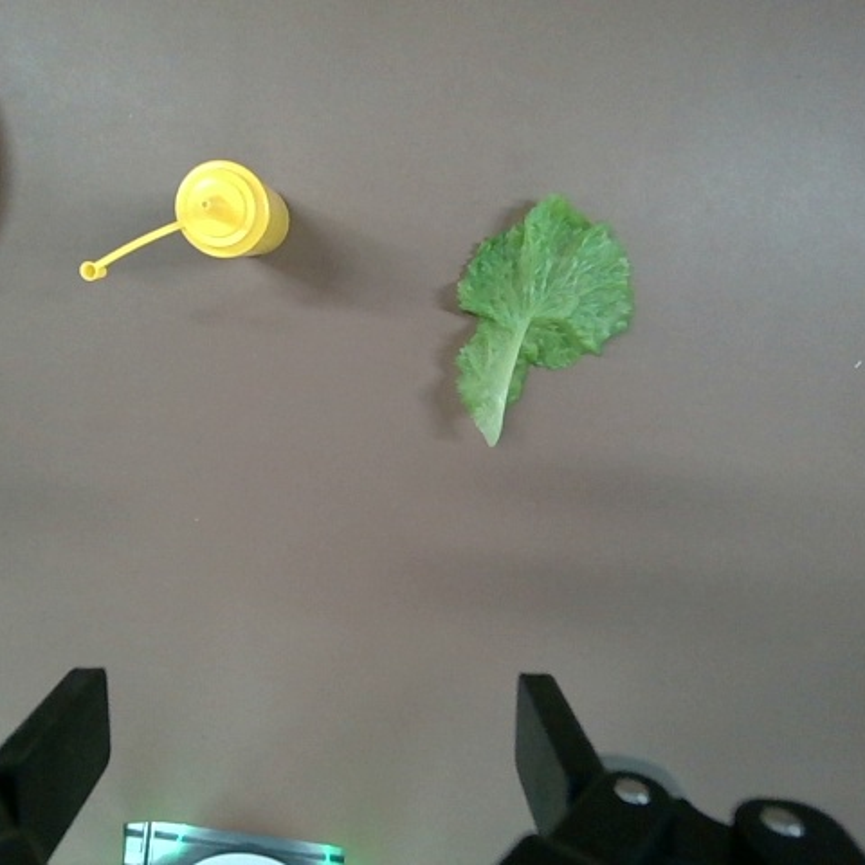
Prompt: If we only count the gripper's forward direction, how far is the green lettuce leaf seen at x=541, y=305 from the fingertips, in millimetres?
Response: 336

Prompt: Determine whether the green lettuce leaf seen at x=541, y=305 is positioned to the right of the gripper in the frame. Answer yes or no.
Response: Yes.

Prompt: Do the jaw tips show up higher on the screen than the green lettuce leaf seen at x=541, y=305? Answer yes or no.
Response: No.

